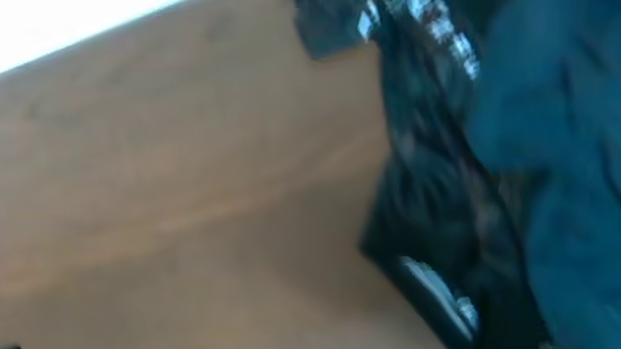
which farther point (480,73) or point (540,272): point (480,73)
which farther point (382,274) or point (180,140): point (180,140)
which farther point (451,135) or point (170,159): point (170,159)
sensor-to-point (554,30) distance: 0.458 m
point (451,135)–point (382,274) distance: 0.129 m
